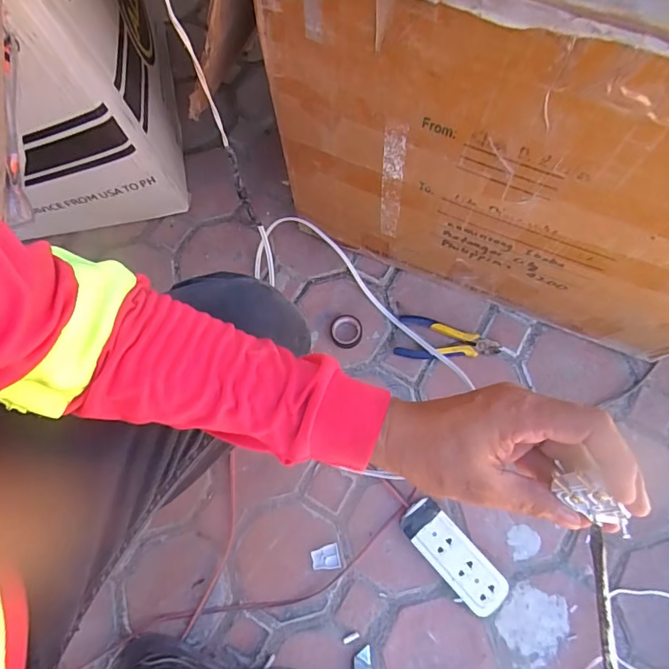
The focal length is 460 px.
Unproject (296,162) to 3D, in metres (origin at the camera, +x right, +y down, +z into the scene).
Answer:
(-0.050, -0.227, 0.605)

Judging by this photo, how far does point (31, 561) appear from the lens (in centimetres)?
34.4

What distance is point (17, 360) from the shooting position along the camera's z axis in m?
0.24

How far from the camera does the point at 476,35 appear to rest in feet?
1.11

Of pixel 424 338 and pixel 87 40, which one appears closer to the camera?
pixel 87 40

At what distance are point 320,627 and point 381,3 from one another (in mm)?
708

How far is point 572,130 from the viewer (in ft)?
1.24

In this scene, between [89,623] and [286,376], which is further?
[89,623]

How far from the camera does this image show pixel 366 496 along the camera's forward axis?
2.149 feet

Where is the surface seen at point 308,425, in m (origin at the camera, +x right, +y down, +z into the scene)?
(-0.017, 0.058, 0.294)

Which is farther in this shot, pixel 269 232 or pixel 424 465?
pixel 269 232

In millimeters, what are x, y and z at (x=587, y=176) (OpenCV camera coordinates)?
(226, -141, 409)

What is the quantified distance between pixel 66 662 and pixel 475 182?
0.79 meters

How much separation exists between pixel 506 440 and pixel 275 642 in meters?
0.54

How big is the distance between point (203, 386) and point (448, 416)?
15.8 cm

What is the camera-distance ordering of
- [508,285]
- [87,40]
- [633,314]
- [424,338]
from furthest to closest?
1. [424,338]
2. [508,285]
3. [633,314]
4. [87,40]

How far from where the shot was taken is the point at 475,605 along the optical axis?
597mm

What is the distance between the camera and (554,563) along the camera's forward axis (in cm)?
61.8

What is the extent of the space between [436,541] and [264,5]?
0.64 m

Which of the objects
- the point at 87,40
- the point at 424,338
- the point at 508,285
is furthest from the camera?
the point at 424,338

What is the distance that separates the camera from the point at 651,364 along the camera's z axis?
2.242ft

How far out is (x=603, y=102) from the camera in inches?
13.59

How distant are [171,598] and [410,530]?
1.131 feet
